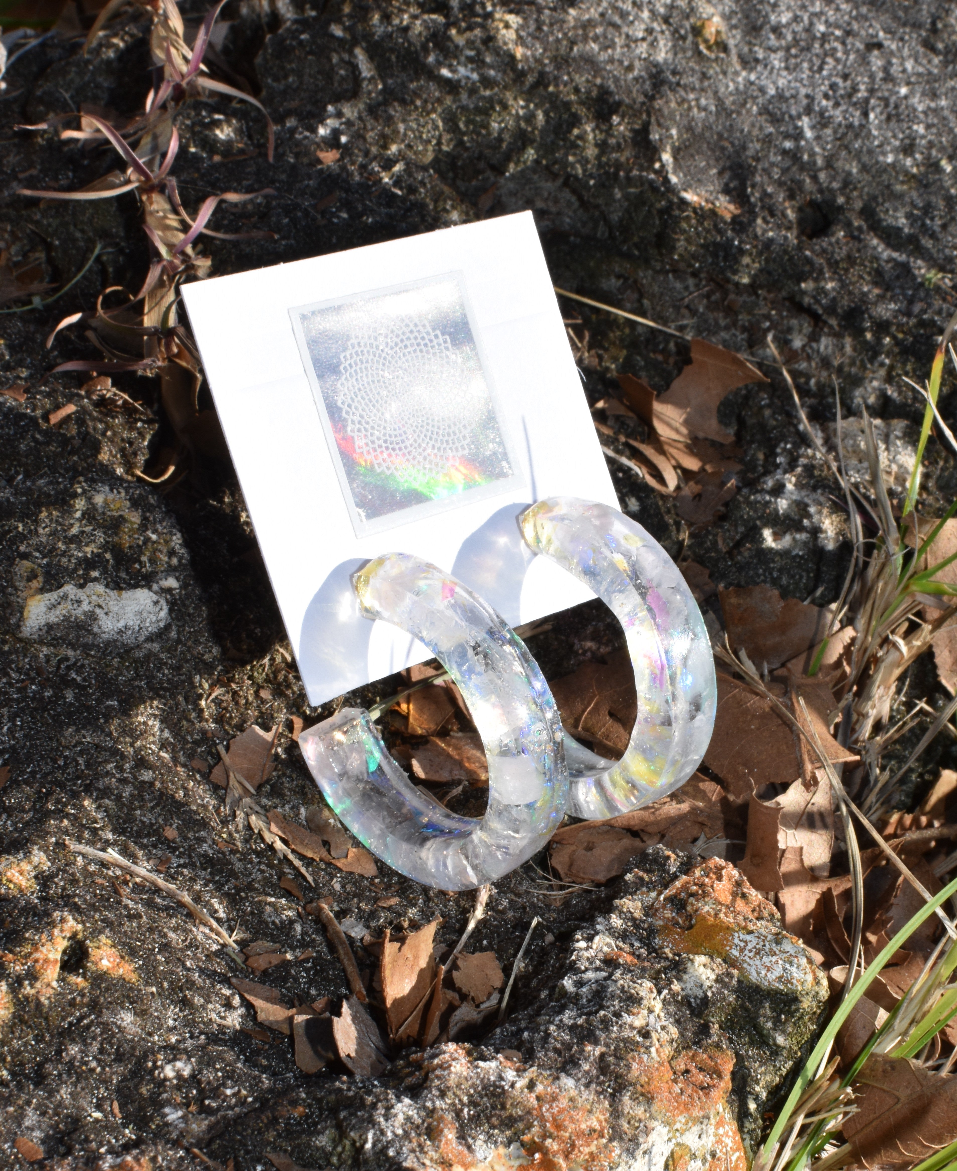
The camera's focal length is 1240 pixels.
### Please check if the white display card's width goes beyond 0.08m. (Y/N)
N

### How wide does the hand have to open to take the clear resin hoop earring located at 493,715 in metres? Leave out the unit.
0.044

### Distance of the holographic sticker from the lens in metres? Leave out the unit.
0.182

